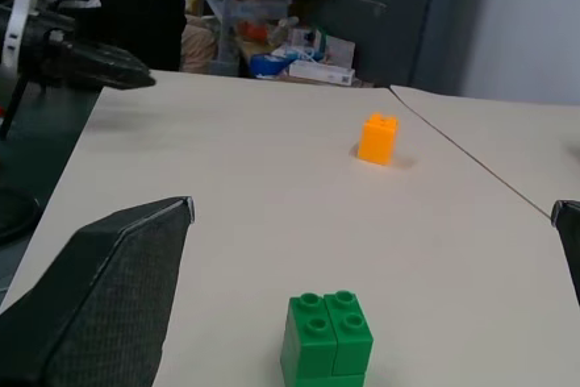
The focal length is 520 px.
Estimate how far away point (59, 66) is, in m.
0.427
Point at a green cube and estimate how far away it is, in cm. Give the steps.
Position in the image: (350, 324)
Edges: (346, 292), (354, 374)
Size in the image = √((354 − 346)² + (374 − 292)²) = 82 px
Actual size ≈ 3.6 cm
Distance = focal length × actual size ÷ size in the image = 520 × 3.6 ÷ 82 = 22.8 cm
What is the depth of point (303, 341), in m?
0.210
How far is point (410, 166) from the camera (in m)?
0.515
